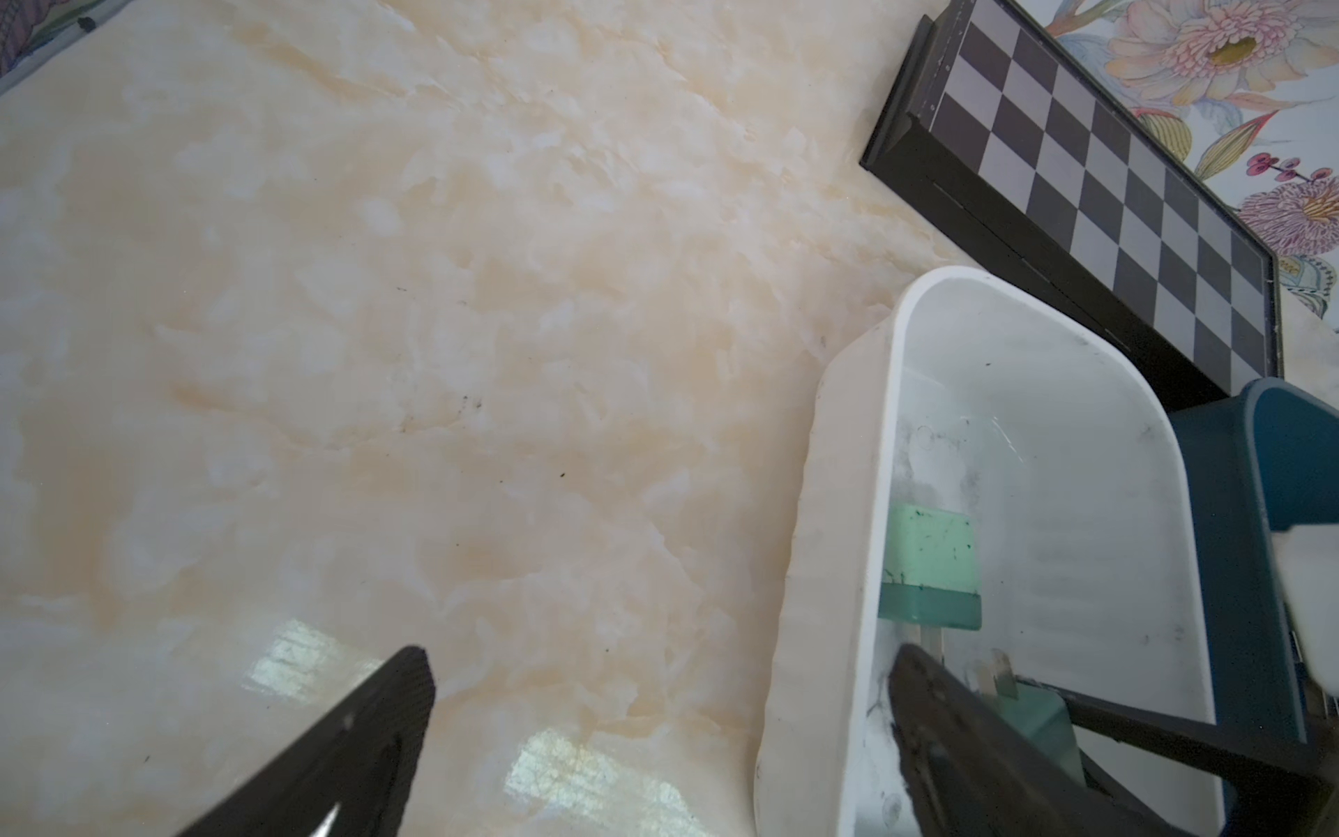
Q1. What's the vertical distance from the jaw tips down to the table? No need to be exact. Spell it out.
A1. three inches

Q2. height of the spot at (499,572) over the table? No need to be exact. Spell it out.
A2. zero inches

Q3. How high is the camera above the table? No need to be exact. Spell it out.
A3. seven inches

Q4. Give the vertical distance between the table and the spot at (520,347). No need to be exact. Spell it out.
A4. zero inches

